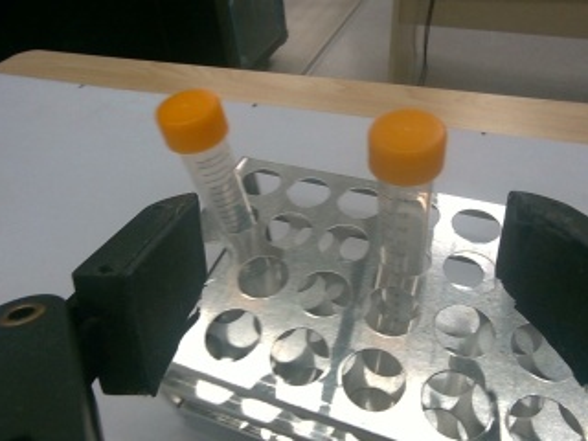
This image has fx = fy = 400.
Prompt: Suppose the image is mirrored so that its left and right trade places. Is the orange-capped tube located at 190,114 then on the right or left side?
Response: Right.

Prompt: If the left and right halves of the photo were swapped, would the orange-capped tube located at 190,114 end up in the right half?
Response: Yes.

